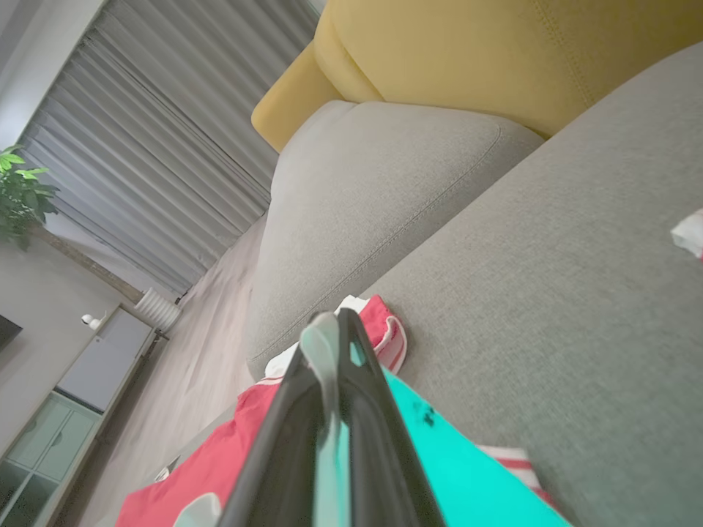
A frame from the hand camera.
A straight line from pixel (491, 245) to the potted plant near (0, 194) would be 371 centimetres long.
Relative to the camera, the potted plant near (0, 194) sits at a depth of 262 centimetres.
The distance between the camera and pixel (123, 344) comes out to 246 centimetres.
Measured point to point, pixel (684, 178) and pixel (123, 344) are 297 centimetres apart.
